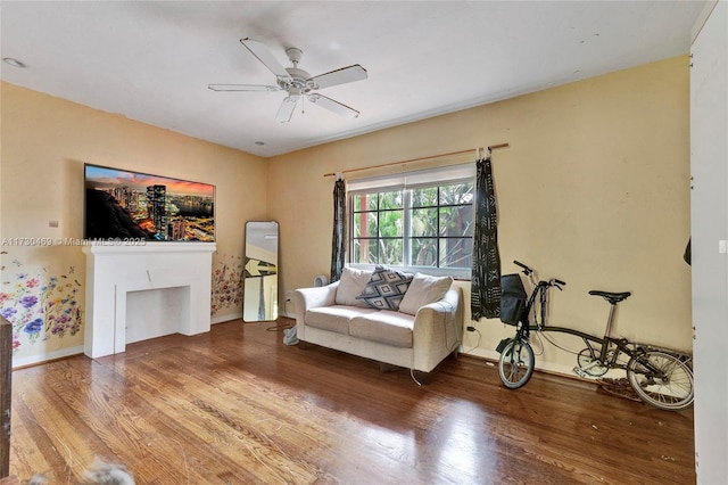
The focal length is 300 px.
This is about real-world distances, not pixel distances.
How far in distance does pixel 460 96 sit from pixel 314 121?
163 centimetres

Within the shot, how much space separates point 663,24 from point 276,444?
354 centimetres

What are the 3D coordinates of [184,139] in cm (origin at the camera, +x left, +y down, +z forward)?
(236, -136, 400)

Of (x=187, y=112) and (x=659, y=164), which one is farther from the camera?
(x=187, y=112)

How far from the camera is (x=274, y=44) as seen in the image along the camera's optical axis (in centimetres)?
221

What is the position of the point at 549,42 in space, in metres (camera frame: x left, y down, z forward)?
(-1.32, -1.41, 2.15)

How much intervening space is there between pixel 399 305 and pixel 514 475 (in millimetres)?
1730

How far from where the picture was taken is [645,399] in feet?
7.15

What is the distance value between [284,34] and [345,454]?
2.65 meters

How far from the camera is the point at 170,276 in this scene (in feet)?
11.8

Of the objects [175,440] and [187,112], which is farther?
[187,112]

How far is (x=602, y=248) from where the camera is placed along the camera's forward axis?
2535 millimetres

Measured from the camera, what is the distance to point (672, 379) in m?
2.21

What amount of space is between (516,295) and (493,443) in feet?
4.30

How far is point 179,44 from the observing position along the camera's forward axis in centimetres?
220

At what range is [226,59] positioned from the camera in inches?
93.6

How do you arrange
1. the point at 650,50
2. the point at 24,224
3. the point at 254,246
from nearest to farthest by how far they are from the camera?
the point at 650,50 → the point at 24,224 → the point at 254,246

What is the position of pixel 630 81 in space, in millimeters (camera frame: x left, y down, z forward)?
(-2142, -1293, 2439)

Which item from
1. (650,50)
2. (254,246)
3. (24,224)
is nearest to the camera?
(650,50)

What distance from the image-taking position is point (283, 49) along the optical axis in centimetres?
225

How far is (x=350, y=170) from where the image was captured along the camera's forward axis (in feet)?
13.2

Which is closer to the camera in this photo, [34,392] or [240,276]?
[34,392]

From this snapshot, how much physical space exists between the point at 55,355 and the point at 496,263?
4.44m
